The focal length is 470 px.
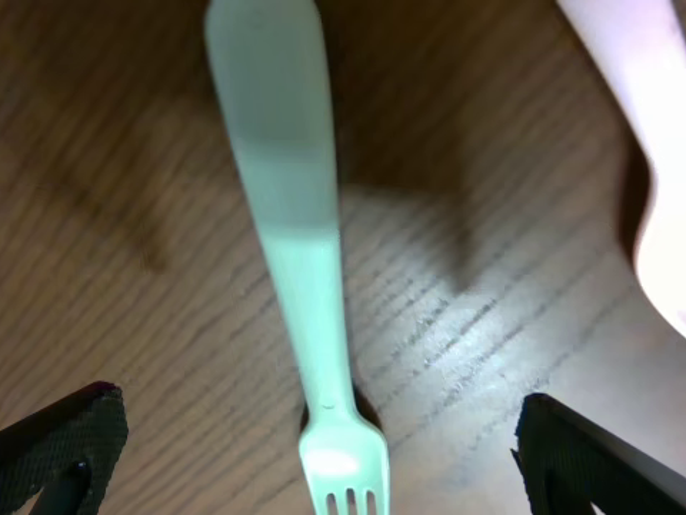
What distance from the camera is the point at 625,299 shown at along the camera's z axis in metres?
0.12

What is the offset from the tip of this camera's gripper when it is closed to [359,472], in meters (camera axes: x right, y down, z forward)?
(0.010, 0.029, 0.042)

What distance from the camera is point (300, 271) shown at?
10.8cm

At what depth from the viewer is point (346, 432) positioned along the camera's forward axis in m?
0.13

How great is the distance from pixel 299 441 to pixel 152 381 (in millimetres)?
46

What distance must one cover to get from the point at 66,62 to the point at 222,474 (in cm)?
12.4

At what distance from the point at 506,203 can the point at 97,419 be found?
9.7 cm

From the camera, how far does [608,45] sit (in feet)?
0.29

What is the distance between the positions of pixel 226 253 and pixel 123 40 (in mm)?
52

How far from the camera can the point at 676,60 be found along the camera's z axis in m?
0.09

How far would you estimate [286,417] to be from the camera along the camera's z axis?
0.447ft

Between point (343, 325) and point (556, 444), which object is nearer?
point (556, 444)

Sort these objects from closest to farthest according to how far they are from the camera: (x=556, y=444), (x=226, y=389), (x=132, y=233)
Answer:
(x=556, y=444) → (x=132, y=233) → (x=226, y=389)

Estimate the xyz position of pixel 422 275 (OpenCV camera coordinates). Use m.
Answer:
(0.019, 0.004, 0.116)

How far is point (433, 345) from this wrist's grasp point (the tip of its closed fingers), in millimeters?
44

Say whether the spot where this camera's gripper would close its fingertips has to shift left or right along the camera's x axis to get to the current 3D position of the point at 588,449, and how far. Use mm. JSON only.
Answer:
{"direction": "right", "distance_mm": 44}

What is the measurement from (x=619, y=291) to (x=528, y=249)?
0.03m

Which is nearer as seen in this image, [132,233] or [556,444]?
[556,444]

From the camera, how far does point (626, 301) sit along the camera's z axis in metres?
0.12

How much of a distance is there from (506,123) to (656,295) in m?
0.05

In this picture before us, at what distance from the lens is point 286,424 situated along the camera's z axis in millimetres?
137

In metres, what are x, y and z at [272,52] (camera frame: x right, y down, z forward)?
(-0.014, -0.040, 0.090)

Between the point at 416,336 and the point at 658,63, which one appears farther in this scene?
the point at 416,336

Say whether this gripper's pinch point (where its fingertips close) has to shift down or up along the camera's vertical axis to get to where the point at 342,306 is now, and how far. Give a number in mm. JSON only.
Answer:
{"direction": "up", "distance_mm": 22}

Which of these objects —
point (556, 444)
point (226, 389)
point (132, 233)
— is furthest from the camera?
point (226, 389)

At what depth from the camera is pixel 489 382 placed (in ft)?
0.42

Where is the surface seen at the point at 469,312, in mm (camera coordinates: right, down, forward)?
(32, 14, 120)
